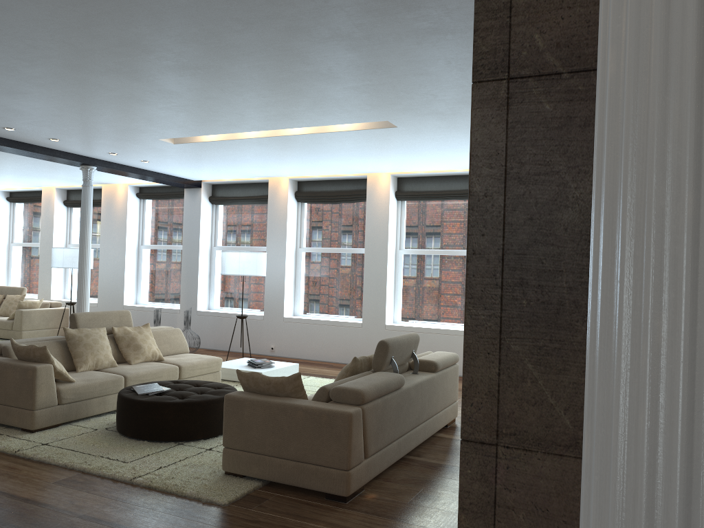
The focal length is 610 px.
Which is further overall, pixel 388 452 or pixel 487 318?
pixel 388 452

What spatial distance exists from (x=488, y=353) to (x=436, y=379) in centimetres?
390

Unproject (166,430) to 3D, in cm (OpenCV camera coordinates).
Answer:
(-152, 137, 500)

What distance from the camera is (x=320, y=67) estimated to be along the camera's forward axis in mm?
4540

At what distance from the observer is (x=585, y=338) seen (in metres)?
1.58

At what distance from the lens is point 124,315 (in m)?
6.96

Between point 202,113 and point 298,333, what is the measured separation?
4.88 m

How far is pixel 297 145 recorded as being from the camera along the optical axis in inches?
293

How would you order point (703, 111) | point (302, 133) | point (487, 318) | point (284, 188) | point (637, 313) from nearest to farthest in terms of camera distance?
1. point (703, 111)
2. point (637, 313)
3. point (487, 318)
4. point (302, 133)
5. point (284, 188)

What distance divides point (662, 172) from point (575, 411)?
132cm

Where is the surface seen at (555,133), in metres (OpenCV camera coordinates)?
(0.54, -0.35, 1.62)

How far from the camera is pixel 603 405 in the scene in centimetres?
44

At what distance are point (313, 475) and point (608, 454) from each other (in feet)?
12.4

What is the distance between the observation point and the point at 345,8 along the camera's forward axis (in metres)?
3.51

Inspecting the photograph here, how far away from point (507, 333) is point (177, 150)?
718cm

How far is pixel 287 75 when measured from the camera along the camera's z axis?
478 cm

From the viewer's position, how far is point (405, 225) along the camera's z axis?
31.9 ft

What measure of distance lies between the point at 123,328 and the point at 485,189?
5940mm

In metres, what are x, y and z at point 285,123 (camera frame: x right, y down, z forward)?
(-0.69, -1.46, 6.34)

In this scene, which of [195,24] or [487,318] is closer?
[487,318]

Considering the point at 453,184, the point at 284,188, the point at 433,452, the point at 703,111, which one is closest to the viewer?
the point at 703,111

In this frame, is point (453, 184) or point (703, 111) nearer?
point (703, 111)

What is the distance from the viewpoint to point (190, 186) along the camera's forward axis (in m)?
10.9
